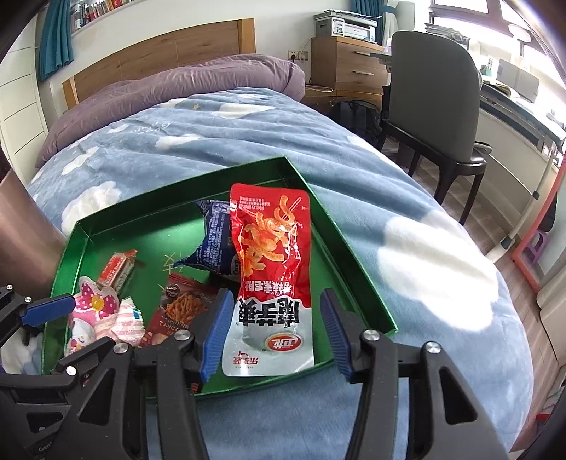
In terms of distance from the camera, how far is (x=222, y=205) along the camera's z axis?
0.172m

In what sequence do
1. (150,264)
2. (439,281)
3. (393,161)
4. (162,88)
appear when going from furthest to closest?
(393,161) → (162,88) → (150,264) → (439,281)

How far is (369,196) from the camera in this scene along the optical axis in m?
0.237

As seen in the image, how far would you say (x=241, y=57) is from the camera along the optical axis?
2.922 feet

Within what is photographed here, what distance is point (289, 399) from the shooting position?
0.362 feet

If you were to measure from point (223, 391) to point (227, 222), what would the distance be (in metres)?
0.116

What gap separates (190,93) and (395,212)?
1.004 meters

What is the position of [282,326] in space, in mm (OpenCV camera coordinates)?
(4, 60, 136)

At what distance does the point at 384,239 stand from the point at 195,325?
0.177 m

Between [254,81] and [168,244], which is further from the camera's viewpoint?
[254,81]

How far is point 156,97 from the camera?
752 mm

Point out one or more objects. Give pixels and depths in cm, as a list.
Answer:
- dark chair [435,106]: 50.1 cm
- blue cloud-print blanket [407,248]: 18.1 cm
- blue bag [216,241]: 15.3 cm
- red snack pouch [272,248]: 15.2 cm

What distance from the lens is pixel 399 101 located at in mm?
648

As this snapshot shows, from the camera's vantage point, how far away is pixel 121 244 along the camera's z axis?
21.2 centimetres

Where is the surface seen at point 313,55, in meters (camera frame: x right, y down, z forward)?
(0.293, -1.419, 1.248)

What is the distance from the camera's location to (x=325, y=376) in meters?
0.119

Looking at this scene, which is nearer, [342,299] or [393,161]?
[342,299]

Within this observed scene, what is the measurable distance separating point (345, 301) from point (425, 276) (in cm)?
8.1
